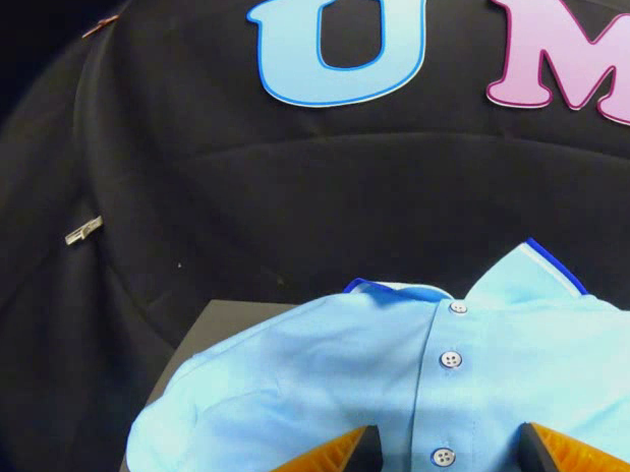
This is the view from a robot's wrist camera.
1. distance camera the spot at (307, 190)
661 mm
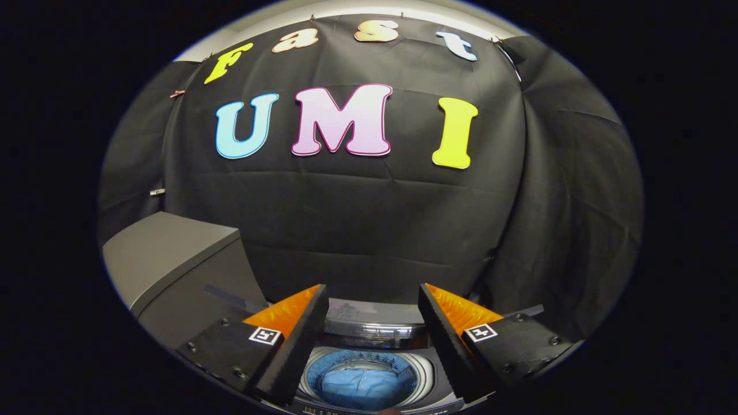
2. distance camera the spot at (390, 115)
473 mm
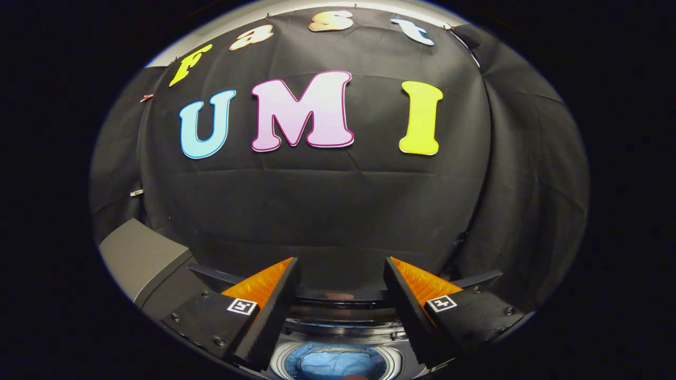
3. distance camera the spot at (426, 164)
527 mm
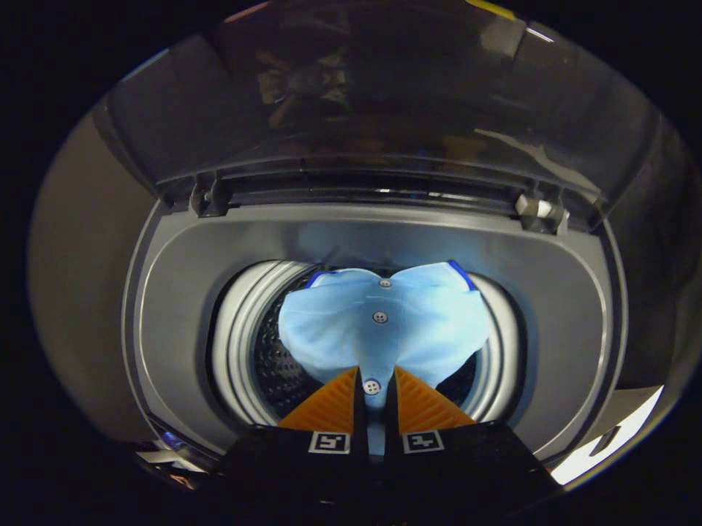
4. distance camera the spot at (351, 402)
103 mm
